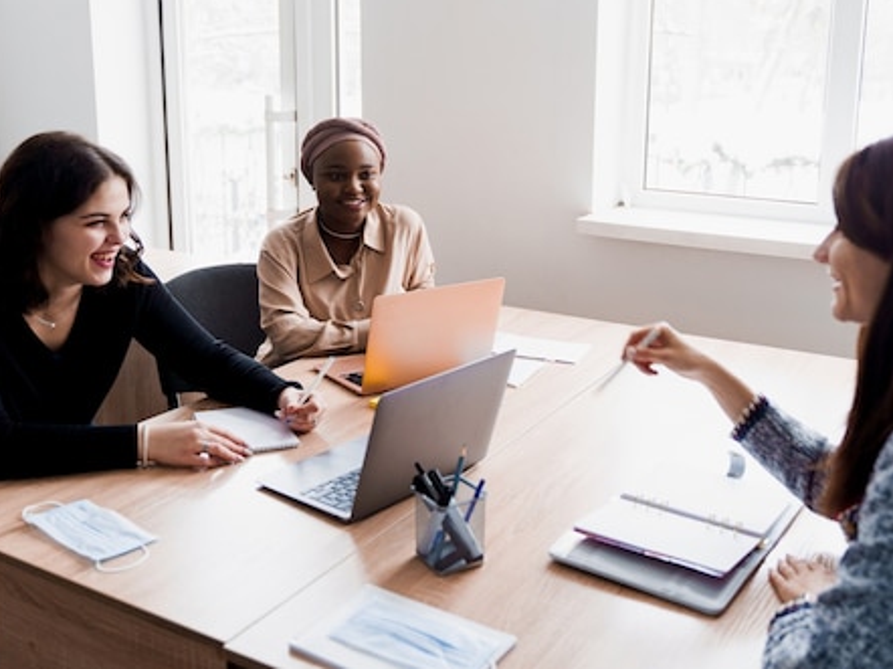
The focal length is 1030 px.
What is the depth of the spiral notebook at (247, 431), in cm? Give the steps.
Edges: (194, 413), (299, 443)
Physical size ≈ 19.8 cm
Size in the image = sqrt((299 - 194)^2 + (443 - 413)^2) = 109 px
Depth = focal length * physical size / size in the image = 1030 * 19.8 / 109 = 187.1 cm
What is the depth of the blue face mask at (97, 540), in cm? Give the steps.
Edges: (32, 505), (132, 567)
Physical size ≈ 16.8 cm
Size in the image = sqrt((132 - 32)^2 + (567 - 505)^2) = 118 px
Depth = focal length * physical size / size in the image = 1030 * 16.8 / 118 = 146.6 cm
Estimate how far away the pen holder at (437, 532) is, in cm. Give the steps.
Edges: (462, 478), (461, 571)
Physical size ≈ 12.5 cm
Size in the image = sqrt((462 - 461)^2 + (571 - 478)^2) = 93 px
Depth = focal length * physical size / size in the image = 1030 * 12.5 / 93 = 138.4 cm
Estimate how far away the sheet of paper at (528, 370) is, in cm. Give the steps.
Edges: (509, 387), (541, 360)
Physical size ≈ 8.9 cm
Size in the image = sqrt((541 - 509)^2 + (387 - 360)^2) = 42 px
Depth = focal length * physical size / size in the image = 1030 * 8.9 / 42 = 218.3 cm
